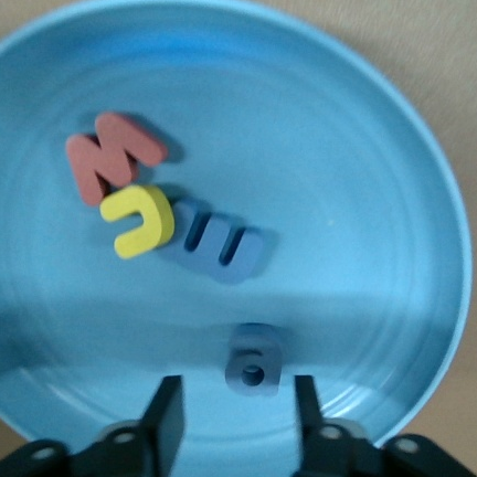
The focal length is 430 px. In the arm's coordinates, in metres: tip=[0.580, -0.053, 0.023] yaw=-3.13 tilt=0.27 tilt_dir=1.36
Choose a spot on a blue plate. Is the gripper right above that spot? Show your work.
Blue plate: pixel (289, 136)
Going straight down, the gripper lands at: (242, 368)
Error right in the image ≈ 0.019 m
Error up in the image ≈ 0.095 m
Image right, in the arm's axes = (cos(yaw), sin(yaw)) = (cos(-3.13), sin(-3.13)) = (-1.000, -0.012)
Image up, in the arm's axes = (-sin(yaw), cos(yaw)) = (0.012, -1.000)
Move = error right × image right + error up × image up = 0.019 × (-1.000, -0.012) + 0.095 × (0.012, -1.000) = (-0.018, -0.095) m
New position = tip + move = (0.580, -0.053) + (-0.018, -0.095) = (0.562, -0.148) m
Distance to move = √((-0.018)² + (-0.095)²) = 0.097 m
Lined up (within 0.02 m)? 0.097 ≥ 0.02, so no
